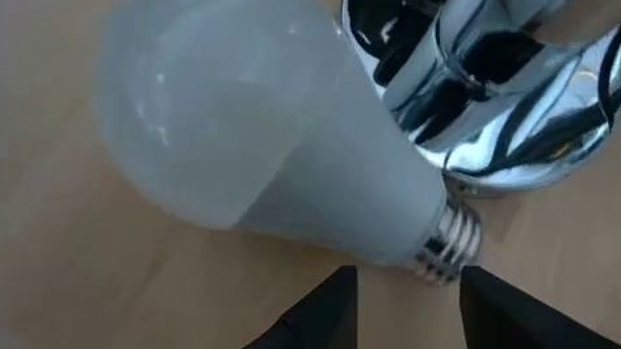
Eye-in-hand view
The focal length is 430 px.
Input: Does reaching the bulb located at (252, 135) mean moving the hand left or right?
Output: I'd say left.
